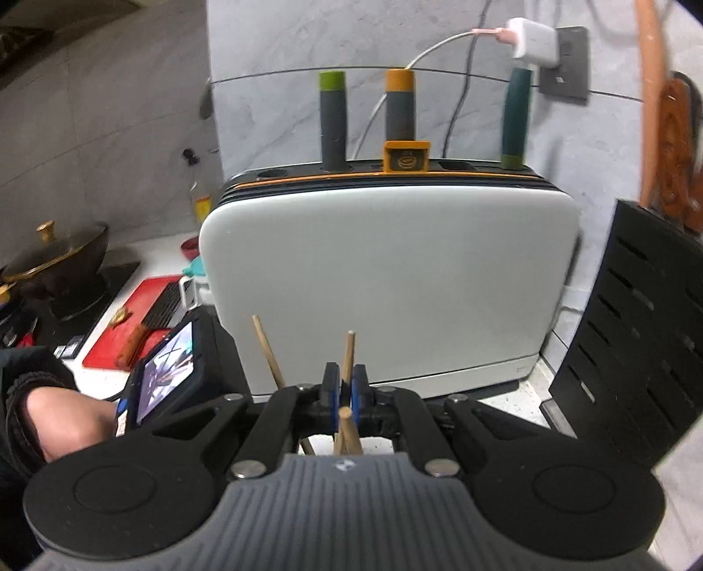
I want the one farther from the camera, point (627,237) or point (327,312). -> Point (327,312).
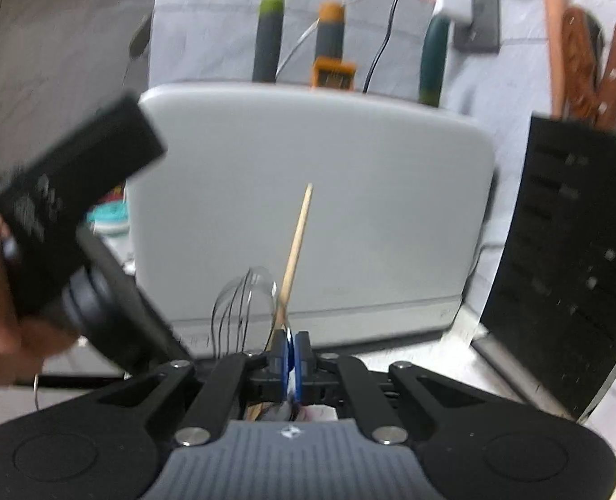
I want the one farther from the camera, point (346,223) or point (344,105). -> Point (346,223).
